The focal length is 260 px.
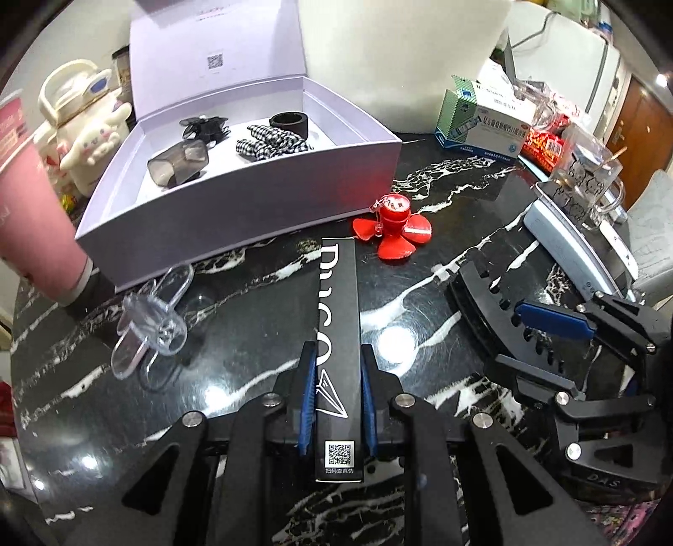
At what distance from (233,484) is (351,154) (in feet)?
0.53

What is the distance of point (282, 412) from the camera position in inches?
2.98

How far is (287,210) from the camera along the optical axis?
0.520ft

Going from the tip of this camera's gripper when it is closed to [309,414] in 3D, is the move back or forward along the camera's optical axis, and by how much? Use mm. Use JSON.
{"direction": "back", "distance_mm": 50}

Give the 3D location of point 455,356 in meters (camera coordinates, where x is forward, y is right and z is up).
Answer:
(0.131, 0.068, -0.041)

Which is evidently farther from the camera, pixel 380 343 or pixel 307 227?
pixel 307 227

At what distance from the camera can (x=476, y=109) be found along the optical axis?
0.692ft

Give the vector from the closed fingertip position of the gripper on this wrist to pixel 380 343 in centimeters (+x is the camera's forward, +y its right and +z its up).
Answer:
(0.4, 2.4, 0.3)

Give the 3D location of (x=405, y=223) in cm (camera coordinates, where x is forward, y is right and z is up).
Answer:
(16.7, 4.8, 4.1)

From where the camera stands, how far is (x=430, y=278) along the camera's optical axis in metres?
0.16

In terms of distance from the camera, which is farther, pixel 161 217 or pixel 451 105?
pixel 451 105

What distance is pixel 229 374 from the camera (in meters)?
0.12

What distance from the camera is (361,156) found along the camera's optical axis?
0.14 m

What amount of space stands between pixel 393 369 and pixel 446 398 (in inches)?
1.33

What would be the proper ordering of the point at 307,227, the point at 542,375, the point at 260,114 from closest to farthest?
the point at 542,375
the point at 307,227
the point at 260,114

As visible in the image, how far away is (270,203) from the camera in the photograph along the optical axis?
5.84 inches

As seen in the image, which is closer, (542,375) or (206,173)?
(542,375)

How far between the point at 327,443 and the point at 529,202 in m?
0.30

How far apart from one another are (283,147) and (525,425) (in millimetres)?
265

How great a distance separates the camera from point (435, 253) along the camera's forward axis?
0.17 meters

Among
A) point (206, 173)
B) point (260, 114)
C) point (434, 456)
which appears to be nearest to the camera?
point (434, 456)

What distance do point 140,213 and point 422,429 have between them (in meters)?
0.16

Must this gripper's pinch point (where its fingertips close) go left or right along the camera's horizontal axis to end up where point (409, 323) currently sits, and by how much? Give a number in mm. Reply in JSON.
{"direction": "right", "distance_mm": 42}

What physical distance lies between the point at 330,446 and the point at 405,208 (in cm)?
13.6

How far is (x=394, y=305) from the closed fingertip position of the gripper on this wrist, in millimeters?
44

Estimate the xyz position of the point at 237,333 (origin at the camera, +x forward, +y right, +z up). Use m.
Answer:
(0.134, -0.054, -0.027)

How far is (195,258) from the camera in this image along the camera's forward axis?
6.17 inches
